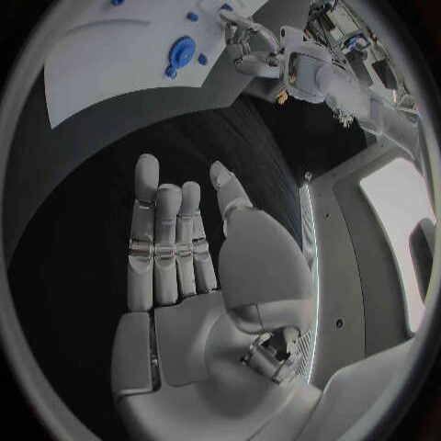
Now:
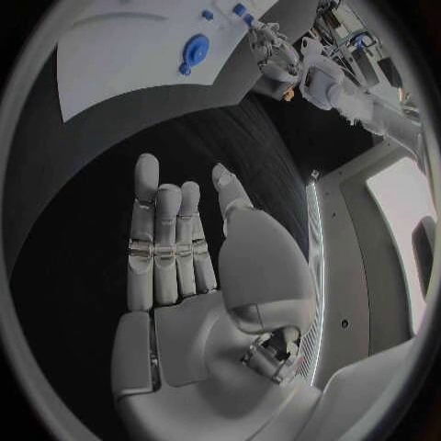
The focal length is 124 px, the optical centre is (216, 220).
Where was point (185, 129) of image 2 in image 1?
[176, 130]
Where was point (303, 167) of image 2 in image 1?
[296, 169]
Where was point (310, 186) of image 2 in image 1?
[304, 187]
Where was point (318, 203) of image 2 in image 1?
[311, 204]
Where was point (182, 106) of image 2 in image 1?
[171, 108]
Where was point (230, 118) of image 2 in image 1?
[222, 119]
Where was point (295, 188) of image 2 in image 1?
[288, 190]
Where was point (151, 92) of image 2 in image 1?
[138, 94]
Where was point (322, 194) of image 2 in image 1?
[315, 195]
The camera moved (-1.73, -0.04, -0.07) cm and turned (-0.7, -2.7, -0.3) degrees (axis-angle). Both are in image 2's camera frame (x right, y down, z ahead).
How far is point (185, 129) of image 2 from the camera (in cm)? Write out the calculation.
Match in image 1: (176, 130)
Lens distortion: too large to triangulate
Estimated depth ≈ 72.4 cm
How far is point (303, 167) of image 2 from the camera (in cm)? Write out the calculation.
Match in image 1: (296, 169)
Lens distortion: too large to triangulate
Estimated depth ≈ 220.5 cm
